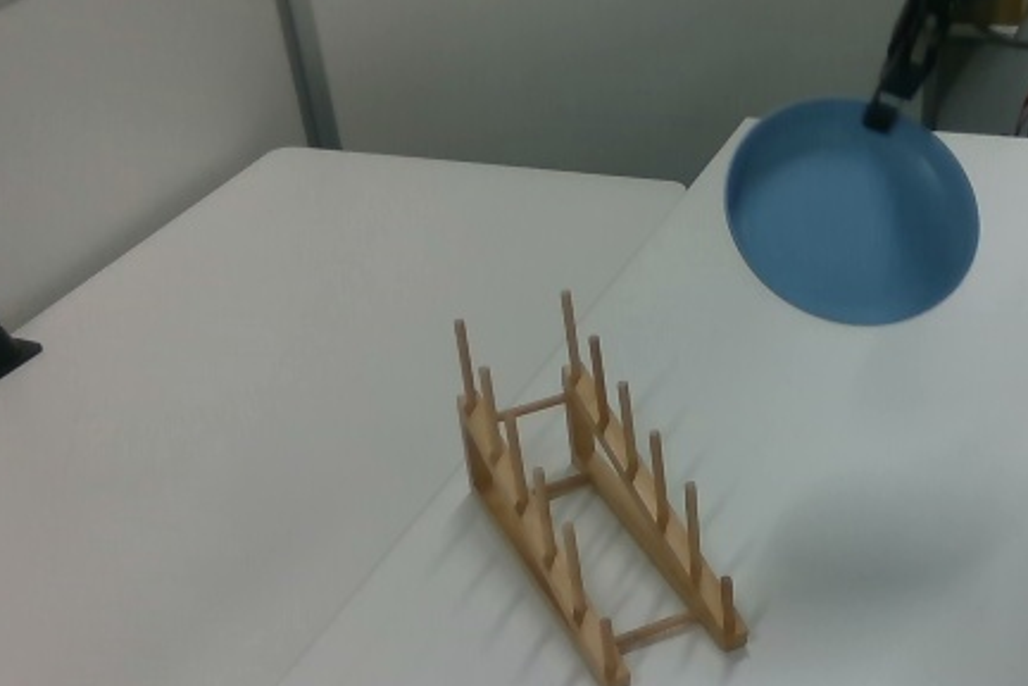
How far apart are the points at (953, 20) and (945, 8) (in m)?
0.03
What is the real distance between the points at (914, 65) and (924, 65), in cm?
0.7
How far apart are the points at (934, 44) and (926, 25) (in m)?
0.03
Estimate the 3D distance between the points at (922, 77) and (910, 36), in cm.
3.2
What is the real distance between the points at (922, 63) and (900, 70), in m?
0.02
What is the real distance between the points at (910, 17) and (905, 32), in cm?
1.2
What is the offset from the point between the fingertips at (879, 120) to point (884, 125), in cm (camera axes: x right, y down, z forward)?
0.2, 0.7, -1.3
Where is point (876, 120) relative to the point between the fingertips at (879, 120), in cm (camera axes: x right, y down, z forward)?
-0.4, 0.4, -1.5
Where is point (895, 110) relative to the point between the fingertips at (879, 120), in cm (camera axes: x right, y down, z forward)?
1.0, -0.2, -1.8
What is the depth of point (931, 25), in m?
1.03
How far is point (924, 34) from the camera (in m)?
1.03
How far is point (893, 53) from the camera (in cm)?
107.3
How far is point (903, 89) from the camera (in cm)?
107.4
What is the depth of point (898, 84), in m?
1.07
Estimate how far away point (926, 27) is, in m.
1.03
